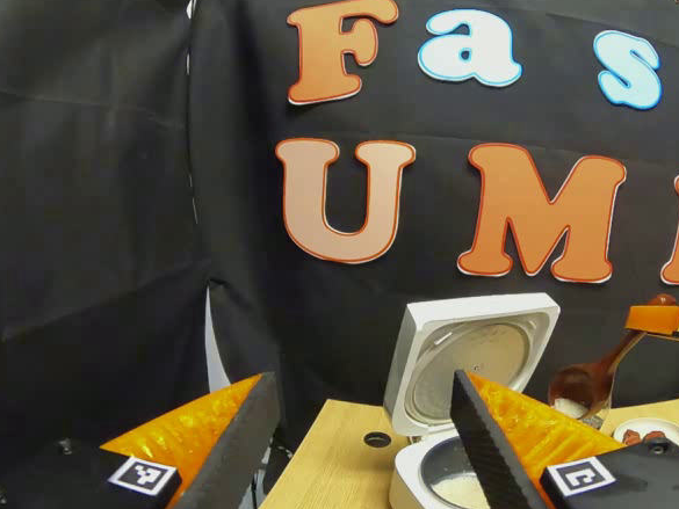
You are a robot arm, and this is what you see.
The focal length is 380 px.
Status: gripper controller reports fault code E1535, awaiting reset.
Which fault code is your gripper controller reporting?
E1535

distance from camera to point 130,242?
658 millimetres.

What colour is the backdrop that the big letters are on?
Black

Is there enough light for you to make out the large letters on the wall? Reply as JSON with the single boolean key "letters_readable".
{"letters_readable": true}

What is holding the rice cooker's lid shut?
Nothing; the lid is open.

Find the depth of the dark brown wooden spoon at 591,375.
330 millimetres.

